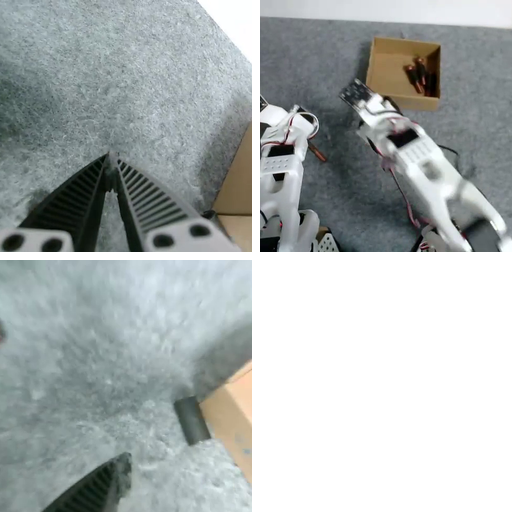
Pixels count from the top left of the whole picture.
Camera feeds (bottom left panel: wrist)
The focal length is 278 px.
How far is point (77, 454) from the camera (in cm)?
19.3
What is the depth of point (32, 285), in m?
0.213
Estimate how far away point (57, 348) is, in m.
0.207
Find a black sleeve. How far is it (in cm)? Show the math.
Location: (191, 420)
Edge pixels: (183, 398), (199, 441)
Span in pixels = √((199 − 183)² + (441 − 398)²) = 46 px
Real span ≈ 3.3 cm
Distance = focal length × real span / span in pixels = 278 × 3.3 / 46 = 19.9 cm
